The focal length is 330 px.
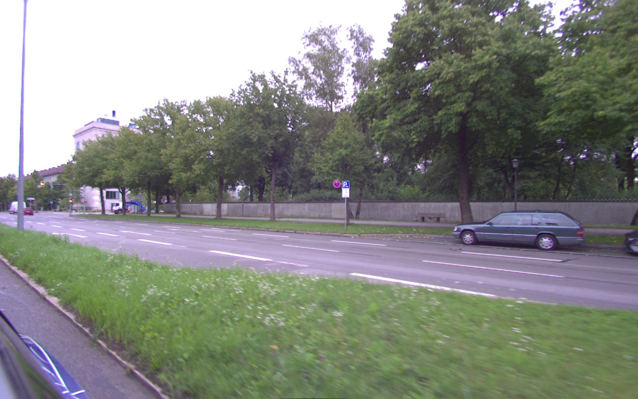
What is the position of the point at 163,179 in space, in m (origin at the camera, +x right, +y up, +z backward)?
(-18.39, 2.23, -40.59)

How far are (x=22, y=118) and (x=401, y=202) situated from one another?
27.8 metres

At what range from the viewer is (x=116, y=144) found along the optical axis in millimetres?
41580

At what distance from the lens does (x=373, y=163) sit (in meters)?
23.3

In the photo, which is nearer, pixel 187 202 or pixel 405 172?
pixel 405 172

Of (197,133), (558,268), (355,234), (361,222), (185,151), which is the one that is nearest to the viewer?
(558,268)

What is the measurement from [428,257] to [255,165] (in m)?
23.2

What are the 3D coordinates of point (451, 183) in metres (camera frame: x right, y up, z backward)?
(12.76, 1.35, -30.87)

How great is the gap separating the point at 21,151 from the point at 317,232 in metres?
14.2

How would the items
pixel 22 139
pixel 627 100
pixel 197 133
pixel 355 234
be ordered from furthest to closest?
pixel 197 133
pixel 355 234
pixel 22 139
pixel 627 100

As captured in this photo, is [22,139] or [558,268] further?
[22,139]

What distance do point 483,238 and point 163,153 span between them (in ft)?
97.3

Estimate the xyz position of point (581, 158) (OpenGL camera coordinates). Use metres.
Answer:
(20.04, 2.91, -24.82)

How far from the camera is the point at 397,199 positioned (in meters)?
32.6

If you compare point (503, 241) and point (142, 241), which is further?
point (142, 241)

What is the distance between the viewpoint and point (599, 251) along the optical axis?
465 inches

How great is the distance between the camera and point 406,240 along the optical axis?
1653 cm

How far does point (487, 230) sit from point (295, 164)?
1730 inches

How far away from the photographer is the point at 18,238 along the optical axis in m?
10.2

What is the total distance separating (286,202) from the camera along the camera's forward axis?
4205cm

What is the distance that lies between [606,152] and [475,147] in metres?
14.3

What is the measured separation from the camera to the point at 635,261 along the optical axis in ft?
31.9

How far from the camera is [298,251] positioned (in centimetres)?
1132
